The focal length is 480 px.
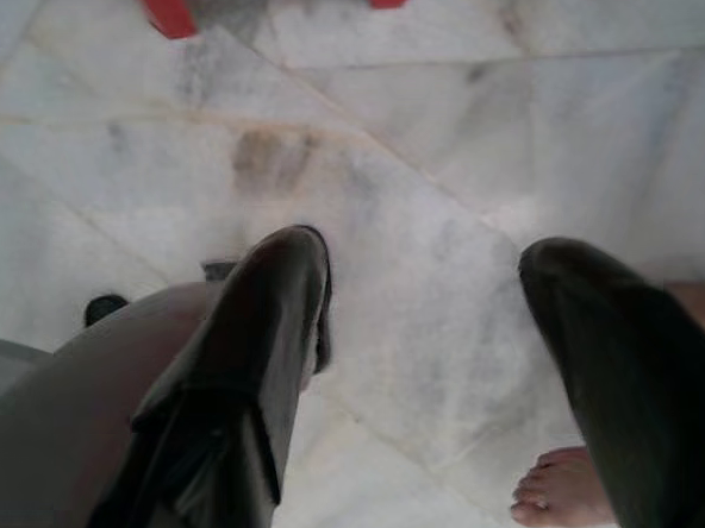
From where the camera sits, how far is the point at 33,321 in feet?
2.150

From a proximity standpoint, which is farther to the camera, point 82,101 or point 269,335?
point 82,101

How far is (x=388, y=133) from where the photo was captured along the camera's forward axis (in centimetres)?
62.6

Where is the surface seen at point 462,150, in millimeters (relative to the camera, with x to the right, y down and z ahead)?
(144, -149, 630)

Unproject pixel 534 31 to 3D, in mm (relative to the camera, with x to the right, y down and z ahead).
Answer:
(235, -301, 617)

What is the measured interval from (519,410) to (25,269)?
2.275ft

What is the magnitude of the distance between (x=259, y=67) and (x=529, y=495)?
619 millimetres

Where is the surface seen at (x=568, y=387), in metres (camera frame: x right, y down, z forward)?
(0.039, 0.022, 0.086)

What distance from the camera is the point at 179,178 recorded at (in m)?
0.636

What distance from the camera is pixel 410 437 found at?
0.667m

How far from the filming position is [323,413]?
0.662 meters

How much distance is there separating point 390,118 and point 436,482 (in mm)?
500

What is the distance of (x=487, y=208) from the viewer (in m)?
0.635

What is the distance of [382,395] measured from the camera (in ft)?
2.158

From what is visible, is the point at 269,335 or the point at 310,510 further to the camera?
the point at 310,510

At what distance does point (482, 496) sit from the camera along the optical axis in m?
0.678

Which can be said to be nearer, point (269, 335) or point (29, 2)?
point (269, 335)

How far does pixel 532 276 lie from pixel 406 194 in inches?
21.53

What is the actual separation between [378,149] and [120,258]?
1.215ft

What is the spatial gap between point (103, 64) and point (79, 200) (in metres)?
0.179

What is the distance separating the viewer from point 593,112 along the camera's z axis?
0.628m
